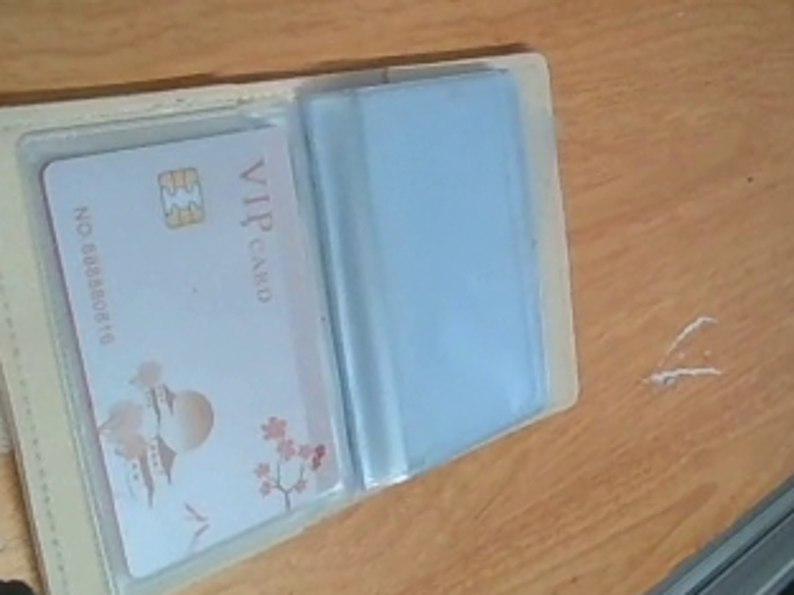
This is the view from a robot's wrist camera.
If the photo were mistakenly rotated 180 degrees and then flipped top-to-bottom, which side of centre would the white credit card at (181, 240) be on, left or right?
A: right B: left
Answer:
A
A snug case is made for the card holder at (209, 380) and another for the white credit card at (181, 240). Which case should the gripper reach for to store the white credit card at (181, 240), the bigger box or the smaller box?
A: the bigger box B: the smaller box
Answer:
B
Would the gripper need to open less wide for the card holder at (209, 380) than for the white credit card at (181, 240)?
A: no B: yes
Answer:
A
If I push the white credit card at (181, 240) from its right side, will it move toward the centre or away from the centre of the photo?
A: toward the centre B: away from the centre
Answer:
B
